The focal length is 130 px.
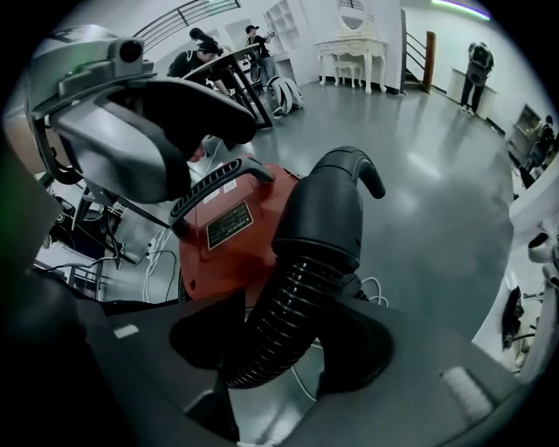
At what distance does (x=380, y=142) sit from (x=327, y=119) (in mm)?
544

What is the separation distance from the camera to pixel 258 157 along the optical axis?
0.919 meters

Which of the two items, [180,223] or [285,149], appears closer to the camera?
[180,223]

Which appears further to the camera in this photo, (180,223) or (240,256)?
(180,223)

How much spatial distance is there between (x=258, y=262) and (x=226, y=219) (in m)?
0.067

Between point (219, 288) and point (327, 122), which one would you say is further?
point (327, 122)

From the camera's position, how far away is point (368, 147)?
0.669 metres

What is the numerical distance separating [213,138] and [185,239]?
1.974m

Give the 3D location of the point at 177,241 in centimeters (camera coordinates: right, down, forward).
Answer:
(-72.2, 10.0, 80.4)

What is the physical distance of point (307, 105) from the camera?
1186 mm

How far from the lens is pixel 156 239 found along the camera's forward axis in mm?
914

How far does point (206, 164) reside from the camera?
1.157 metres

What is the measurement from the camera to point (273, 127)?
3.626ft

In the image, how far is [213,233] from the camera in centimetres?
13.8

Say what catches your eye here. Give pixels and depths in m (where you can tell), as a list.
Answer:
- smooth black cuff (327, 210)
- vacuum (223, 240): 0.128 m
- ribbed hose (279, 324)

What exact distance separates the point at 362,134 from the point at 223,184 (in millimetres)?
1078

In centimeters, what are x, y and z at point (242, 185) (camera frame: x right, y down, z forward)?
(-4.7, -5.3, 16.0)

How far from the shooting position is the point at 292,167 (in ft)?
2.506
